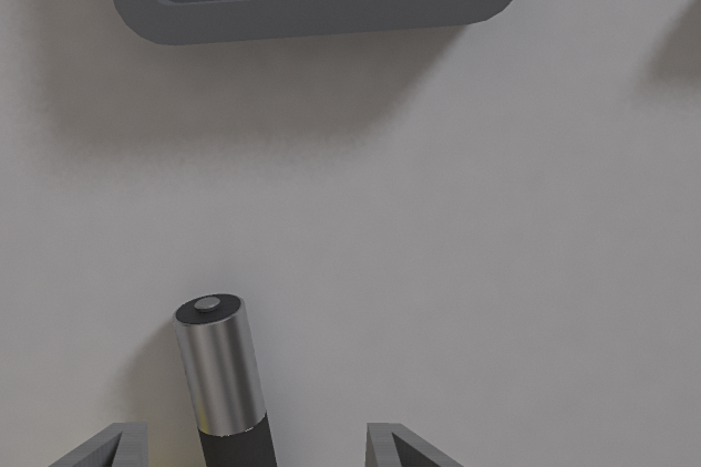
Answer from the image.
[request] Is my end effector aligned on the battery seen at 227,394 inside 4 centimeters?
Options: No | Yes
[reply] Yes
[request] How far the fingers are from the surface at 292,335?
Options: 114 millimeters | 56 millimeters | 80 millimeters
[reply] 56 millimeters
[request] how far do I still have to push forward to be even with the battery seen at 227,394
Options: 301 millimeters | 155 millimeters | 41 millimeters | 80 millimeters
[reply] 41 millimeters
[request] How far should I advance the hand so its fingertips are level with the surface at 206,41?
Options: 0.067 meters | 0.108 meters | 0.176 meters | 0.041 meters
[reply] 0.041 meters
